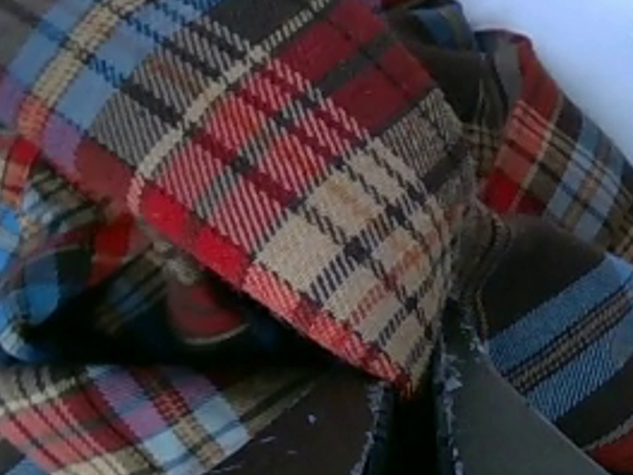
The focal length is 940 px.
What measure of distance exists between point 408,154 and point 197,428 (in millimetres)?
104

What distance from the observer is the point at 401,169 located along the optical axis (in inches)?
4.90

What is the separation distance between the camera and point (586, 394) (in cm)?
19.1

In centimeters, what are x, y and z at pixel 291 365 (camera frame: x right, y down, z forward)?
(-0.5, 2.8, 20.8)

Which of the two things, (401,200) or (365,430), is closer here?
(365,430)

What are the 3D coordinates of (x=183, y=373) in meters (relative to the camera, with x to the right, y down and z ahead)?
(-0.028, 0.029, 0.213)

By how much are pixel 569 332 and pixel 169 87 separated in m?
0.11

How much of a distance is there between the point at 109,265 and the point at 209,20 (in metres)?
0.12

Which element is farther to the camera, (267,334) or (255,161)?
(267,334)

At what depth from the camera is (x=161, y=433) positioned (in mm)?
210

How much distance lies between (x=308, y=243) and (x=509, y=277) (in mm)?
96

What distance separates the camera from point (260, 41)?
0.13 meters

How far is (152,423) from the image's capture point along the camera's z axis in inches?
8.27

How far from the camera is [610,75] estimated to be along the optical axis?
0.33 m

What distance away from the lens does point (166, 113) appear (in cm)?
12.0

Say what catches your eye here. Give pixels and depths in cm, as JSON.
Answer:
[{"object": "shirt", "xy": [226, 104], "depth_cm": 12.1}]

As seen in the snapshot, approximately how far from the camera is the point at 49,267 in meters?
0.23
